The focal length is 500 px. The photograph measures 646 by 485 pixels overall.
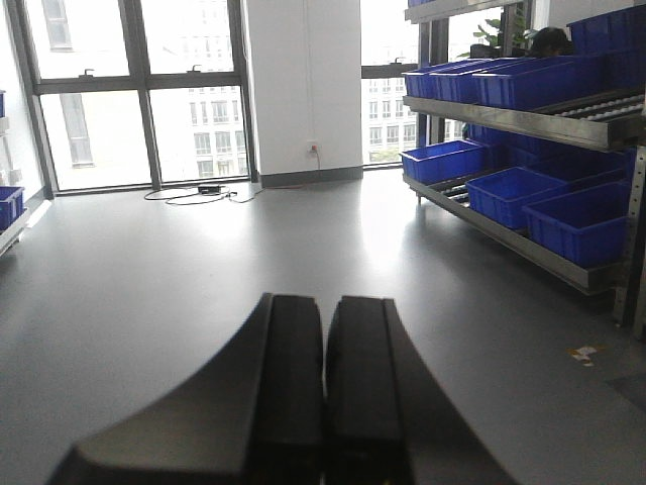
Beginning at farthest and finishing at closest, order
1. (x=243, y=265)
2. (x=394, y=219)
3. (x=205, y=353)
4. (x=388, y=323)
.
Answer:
(x=394, y=219), (x=243, y=265), (x=205, y=353), (x=388, y=323)

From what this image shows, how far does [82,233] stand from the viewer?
3112mm

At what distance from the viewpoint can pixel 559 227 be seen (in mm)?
1854

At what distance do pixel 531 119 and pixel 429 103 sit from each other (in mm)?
940

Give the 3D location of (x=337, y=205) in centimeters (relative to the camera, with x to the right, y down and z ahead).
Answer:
(18.9, -9.6, 343.0)

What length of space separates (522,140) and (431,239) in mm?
783

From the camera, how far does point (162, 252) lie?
275.3cm

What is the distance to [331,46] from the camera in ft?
12.62

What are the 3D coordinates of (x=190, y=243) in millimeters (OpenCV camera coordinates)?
(-691, 136, 2876)

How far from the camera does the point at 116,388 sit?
1.62 metres

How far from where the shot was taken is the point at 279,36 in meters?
3.75

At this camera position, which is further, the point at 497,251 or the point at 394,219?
the point at 394,219

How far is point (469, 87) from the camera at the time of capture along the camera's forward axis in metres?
2.47

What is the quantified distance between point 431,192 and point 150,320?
67.82 inches

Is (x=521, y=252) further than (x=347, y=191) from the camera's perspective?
No

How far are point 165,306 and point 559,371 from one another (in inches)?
59.69

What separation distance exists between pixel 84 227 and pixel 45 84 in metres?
1.38

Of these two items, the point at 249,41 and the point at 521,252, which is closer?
the point at 521,252

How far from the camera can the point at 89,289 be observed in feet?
7.68

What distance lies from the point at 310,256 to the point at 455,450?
2535 millimetres

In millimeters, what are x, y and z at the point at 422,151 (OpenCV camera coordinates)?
(751, -458, 3338)

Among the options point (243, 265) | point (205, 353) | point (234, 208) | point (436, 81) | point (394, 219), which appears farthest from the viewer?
point (234, 208)

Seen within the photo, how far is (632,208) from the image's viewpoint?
1.70 metres
